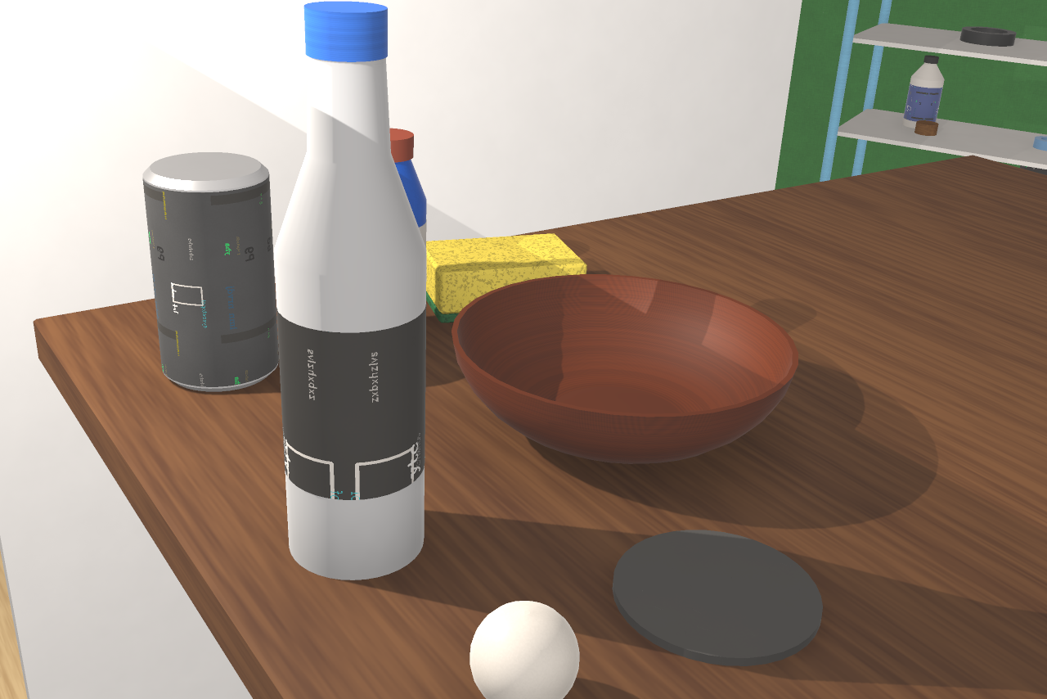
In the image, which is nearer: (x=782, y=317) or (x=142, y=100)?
(x=782, y=317)

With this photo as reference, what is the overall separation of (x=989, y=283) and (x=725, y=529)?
1.429ft

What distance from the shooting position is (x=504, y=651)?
15.04 inches

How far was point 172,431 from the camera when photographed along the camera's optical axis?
0.577m

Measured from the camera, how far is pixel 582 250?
2.843 feet

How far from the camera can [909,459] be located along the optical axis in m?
0.586

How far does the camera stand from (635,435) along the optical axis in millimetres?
510

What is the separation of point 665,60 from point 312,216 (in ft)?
3.135

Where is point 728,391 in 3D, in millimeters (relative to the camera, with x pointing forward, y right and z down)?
(616, 115, 24)

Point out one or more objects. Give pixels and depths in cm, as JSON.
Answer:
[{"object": "sponge", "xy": [491, 268], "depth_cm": 72.1}, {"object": "ball", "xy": [524, 653], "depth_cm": 38.1}]

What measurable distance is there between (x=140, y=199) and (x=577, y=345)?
0.528 meters

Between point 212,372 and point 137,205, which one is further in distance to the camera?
point 137,205

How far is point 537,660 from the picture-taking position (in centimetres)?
38.0

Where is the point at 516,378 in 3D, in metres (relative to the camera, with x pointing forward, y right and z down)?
(0.625, -0.004, 0.016)

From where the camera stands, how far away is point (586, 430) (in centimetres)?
51.2

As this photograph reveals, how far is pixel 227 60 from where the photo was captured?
0.998 m

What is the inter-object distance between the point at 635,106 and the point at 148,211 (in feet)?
2.643

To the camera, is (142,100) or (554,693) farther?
(142,100)
